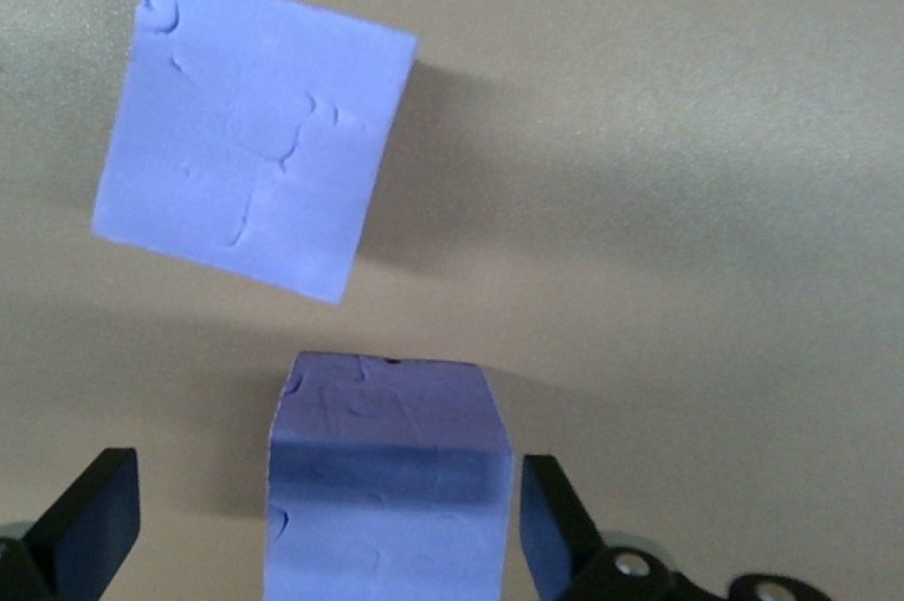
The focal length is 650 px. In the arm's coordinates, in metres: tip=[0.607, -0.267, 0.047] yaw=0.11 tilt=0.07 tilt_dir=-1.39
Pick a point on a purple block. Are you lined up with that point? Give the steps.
Purple block: pixel (394, 502)
Where the gripper would land: (330, 486)
Offset right in the picture ~ 0.016 m
Offset up in the picture ~ -0.002 m
Picture right, in the arm's axes = (cos(yaw), sin(yaw)) = (cos(0.11), sin(0.11)) = (0.994, 0.110)
Picture up, in the arm's axes = (-sin(yaw), cos(yaw)) = (-0.110, 0.994)
Move = offset right * picture right + offset up * picture up = 0.016 * (0.994, 0.110) + (-0.002) * (-0.110, 0.994) = (0.016, 0.000) m
New position = tip + move = (0.607, -0.267) + (0.016, 0.000) = (0.623, -0.267) m
Distance to move = sqrt(0.016**2 + 0.000**2) = 0.016 m
Lined up (within 0.02 m)? 0.016 < 0.02, so yes
